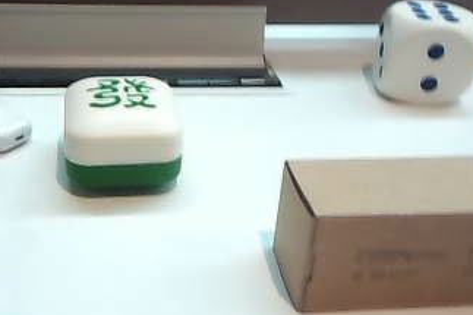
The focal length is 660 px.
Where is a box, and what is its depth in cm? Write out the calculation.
Position in the image: (454, 229)
Edge pixels: (448, 156), (450, 304)
Apparent span = √((450 - 448)² + (304 - 156)²) = 148 px
Real span ≈ 9.1 cm
Depth = focal length × real span / apparent span = 660 × 9.1 / 148 = 40.6 cm
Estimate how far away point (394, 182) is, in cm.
39.7
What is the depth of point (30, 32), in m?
0.714
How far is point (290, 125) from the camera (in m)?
0.605
